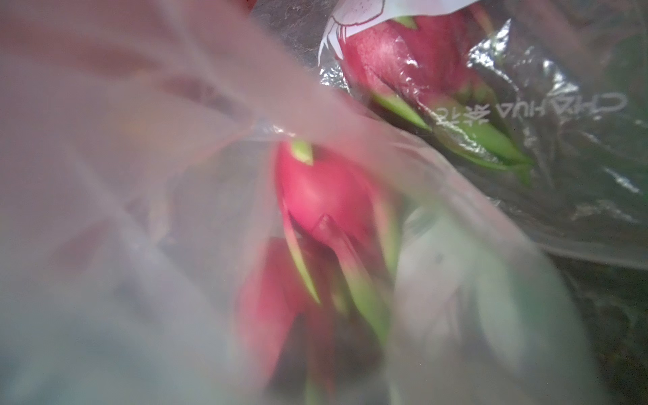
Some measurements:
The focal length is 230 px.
nearer item, point column 520, row 72 vs point column 247, row 376: Point column 520, row 72.
depth separation point column 373, row 364 to point column 490, row 21: 5.3 cm.
camera depth of point column 448, row 30: 13.0 cm.
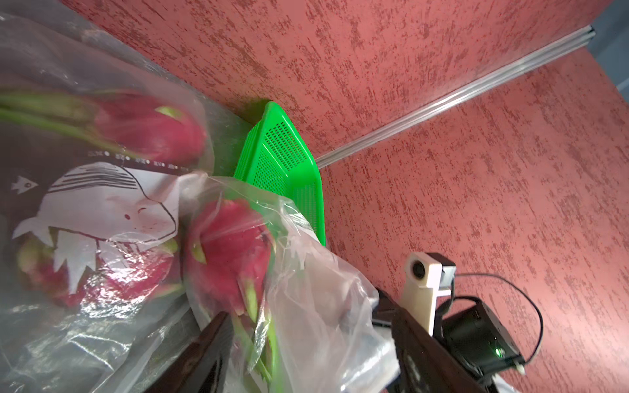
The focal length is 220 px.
nearer item, point column 330, row 31 vs point column 389, row 77: Point column 330, row 31.
depth separation point column 396, row 372 to point column 259, row 116: 37.2 cm.
camera depth of point column 98, row 373: 18.3 cm.
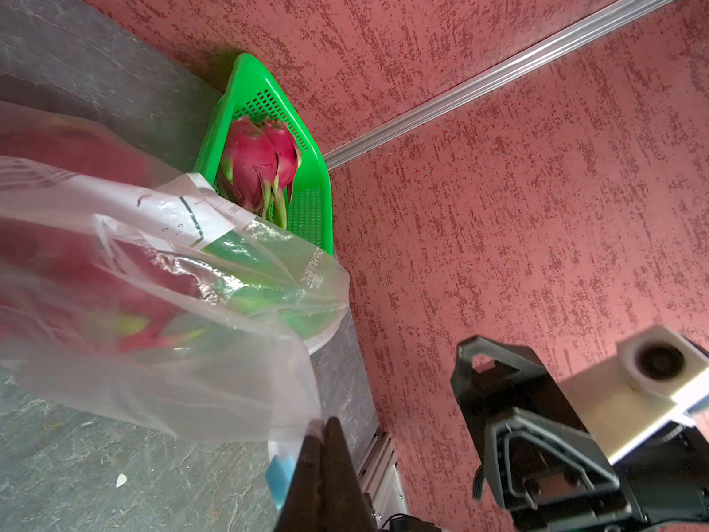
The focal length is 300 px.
nearer item, point column 1, row 420 vs point column 273, row 100: Point column 1, row 420.
depth separation point column 49, row 503 to point column 204, row 508: 10.5 cm.
camera depth of point column 389, row 462: 76.4 cm.
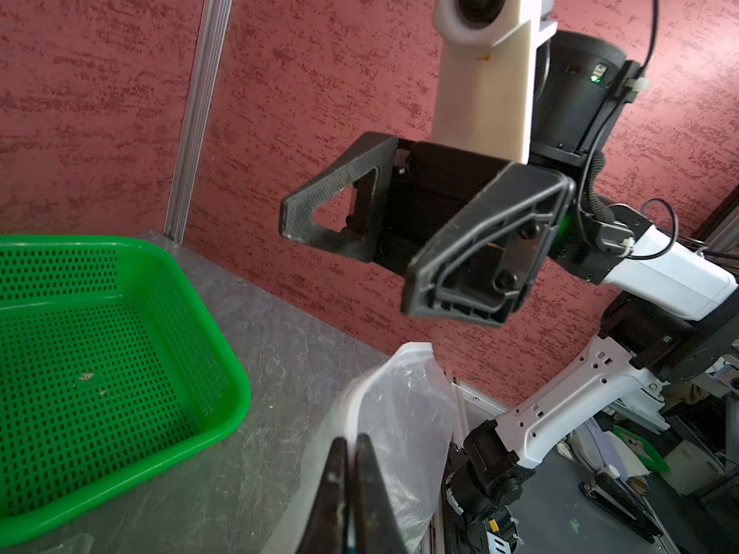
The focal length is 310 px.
nearer item, point column 646, row 225 vs point column 367, row 107: Point column 646, row 225.
depth separation point column 561, row 435 to point column 251, row 146: 24.8 cm.
camera depth of point column 521, row 347: 77.0 cm.
